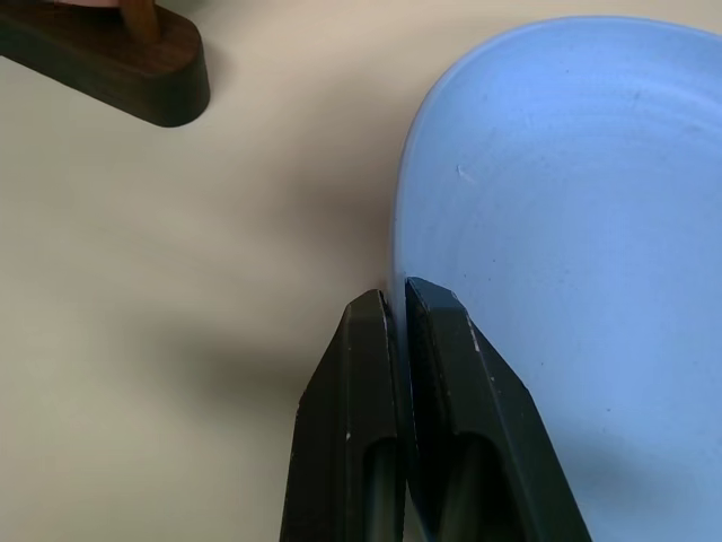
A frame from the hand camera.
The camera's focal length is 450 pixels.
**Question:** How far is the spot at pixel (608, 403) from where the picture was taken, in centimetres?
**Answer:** In this image, the depth of the spot at pixel (608, 403) is roughly 10.9 centimetres.

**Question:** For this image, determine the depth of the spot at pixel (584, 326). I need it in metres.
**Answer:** From where the picture was taken, the spot at pixel (584, 326) is about 0.116 metres away.

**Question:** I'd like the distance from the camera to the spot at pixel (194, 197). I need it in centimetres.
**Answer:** From where the picture was taken, the spot at pixel (194, 197) is about 13.0 centimetres away.

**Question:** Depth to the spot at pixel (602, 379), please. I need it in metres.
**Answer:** The spot at pixel (602, 379) lies at roughly 0.111 metres from the camera.

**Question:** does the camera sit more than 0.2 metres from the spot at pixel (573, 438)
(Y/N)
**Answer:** N

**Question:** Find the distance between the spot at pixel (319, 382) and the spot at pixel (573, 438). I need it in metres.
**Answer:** In the real scene, the spot at pixel (319, 382) and the spot at pixel (573, 438) are separated by 0.072 metres, point to point.

